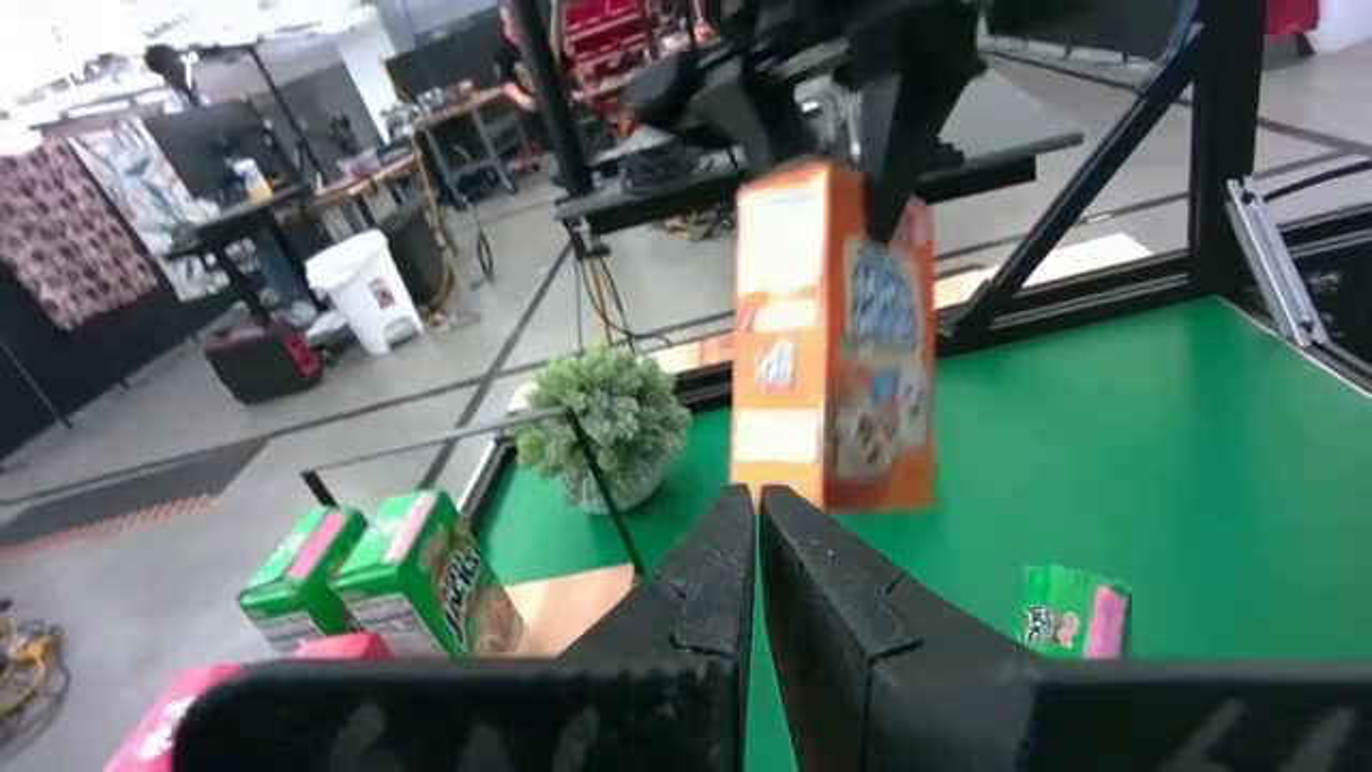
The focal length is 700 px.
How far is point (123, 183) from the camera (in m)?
4.884
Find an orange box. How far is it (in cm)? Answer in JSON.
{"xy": [830, 290], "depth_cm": 23.5}
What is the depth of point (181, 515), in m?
2.876
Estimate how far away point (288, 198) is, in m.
3.754
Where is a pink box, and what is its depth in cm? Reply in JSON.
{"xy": [350, 642], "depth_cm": 32.0}
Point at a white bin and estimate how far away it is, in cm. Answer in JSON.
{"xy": [350, 271], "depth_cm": 359.5}
